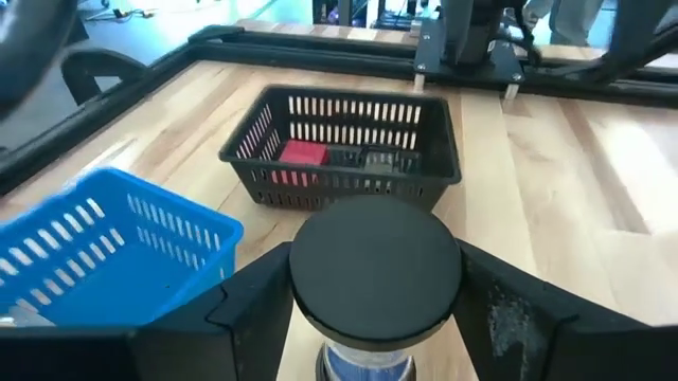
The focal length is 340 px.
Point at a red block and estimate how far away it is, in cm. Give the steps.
Position in the image: (302, 153)
Edges: (283, 149), (326, 156)
Size in pixels = sqrt((326 - 283)**2 + (156 - 149)**2) = 44 px
True size ~ 3.6 cm
Depth = focal length * true size / size in pixels = 340 * 3.6 / 44 = 27.8 cm
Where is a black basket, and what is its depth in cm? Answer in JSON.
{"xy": [339, 153], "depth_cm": 30.3}
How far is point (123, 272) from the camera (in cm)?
21.4
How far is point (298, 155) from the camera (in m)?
0.284
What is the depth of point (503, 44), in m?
0.445
